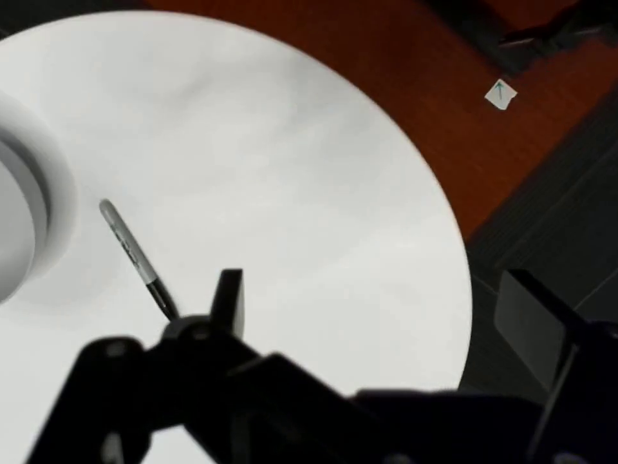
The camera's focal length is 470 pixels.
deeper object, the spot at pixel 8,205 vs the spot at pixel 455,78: The spot at pixel 455,78
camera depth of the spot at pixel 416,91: 1135mm
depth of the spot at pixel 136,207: 424mm
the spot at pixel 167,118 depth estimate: 397mm
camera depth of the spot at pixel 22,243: 418mm
